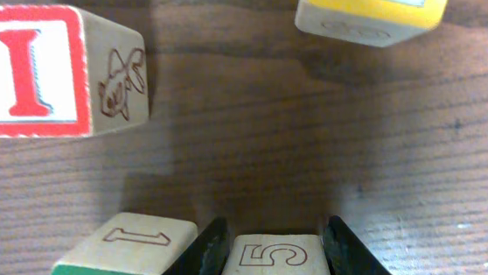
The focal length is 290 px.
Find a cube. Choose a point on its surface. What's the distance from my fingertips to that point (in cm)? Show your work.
Where the fingertips would meet: at (269, 234), depth ≈ 9.5 cm
Cube: at (69, 92), depth ≈ 6.5 cm
Forward = object depth − fingertip depth = 6.5 − 9.5 = -3.0 cm
Right of the fingertips ≈ -4.6 cm
Down from the fingertips ≈ -4.3 cm
Straight-line distance = √(forward² + right² + down²) = √((-3.0)² + (-4.6)² + (-4.3)²) = 7.0 cm
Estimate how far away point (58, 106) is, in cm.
6.6
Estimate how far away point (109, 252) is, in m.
0.078
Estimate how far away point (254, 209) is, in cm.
10.0
